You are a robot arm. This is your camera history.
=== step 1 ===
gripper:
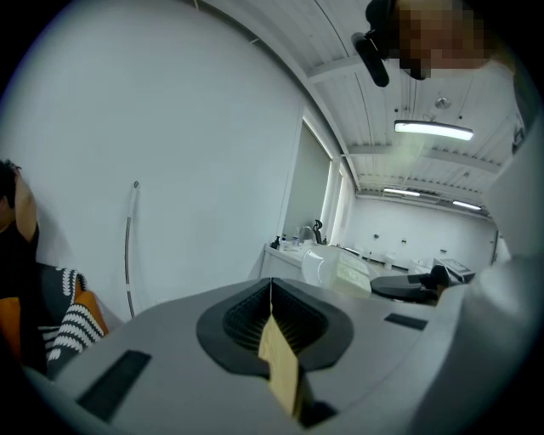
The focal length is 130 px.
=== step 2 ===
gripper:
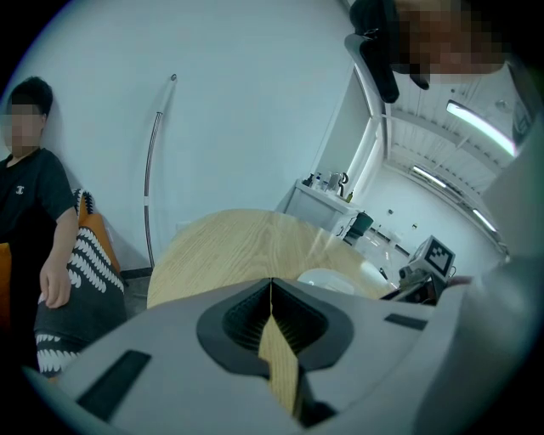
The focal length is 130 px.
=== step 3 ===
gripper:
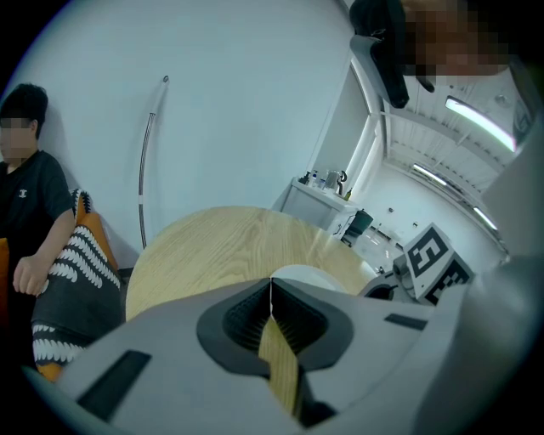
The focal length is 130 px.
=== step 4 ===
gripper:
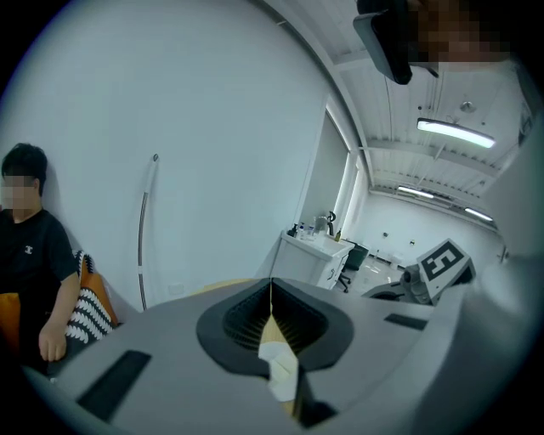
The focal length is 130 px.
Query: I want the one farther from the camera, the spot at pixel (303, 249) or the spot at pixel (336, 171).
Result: spot at pixel (336, 171)
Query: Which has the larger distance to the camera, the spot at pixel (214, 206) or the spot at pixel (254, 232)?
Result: spot at pixel (254, 232)
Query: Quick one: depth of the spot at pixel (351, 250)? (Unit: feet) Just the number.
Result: 5.8
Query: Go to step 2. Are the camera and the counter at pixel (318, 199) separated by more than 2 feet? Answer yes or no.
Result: yes
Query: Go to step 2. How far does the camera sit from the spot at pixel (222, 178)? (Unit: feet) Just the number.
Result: 2.3
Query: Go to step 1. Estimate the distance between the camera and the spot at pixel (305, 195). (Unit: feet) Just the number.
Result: 6.3
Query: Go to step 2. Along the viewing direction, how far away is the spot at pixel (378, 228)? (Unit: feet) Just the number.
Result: 14.1
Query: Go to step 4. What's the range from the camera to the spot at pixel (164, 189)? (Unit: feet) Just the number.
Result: 1.7
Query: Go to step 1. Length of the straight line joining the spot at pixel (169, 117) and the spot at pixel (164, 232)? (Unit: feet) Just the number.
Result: 2.1
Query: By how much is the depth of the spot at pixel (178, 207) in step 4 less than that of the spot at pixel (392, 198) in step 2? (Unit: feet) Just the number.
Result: 10.7
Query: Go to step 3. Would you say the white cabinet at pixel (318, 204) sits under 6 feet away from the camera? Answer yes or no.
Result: yes
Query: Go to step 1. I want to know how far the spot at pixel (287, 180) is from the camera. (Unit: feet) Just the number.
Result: 4.3
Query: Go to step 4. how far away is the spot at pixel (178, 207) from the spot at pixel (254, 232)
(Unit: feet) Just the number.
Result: 1.8
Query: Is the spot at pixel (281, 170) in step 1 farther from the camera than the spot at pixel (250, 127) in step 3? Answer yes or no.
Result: yes
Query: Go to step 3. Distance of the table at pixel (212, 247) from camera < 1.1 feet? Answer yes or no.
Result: yes
